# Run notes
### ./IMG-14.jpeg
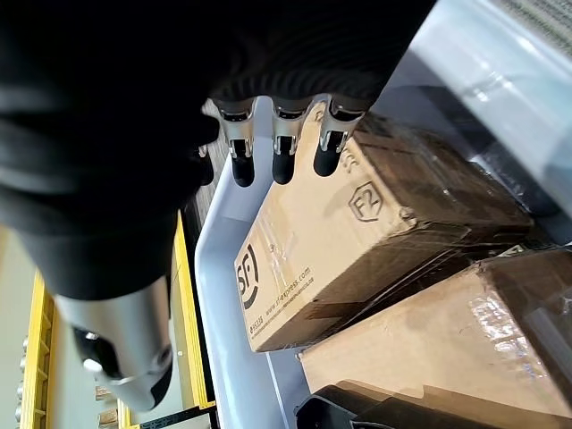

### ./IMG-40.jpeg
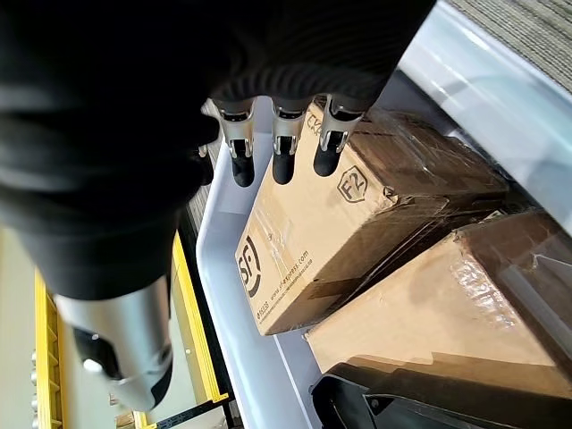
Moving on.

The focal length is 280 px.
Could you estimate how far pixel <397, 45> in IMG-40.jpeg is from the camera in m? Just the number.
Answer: 0.069
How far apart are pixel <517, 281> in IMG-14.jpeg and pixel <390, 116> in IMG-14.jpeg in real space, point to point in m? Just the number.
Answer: 0.209
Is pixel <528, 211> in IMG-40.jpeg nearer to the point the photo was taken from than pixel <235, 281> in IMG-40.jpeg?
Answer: Yes.
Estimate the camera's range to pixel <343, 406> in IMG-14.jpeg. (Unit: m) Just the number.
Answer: 0.266
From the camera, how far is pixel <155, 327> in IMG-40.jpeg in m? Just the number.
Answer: 0.073
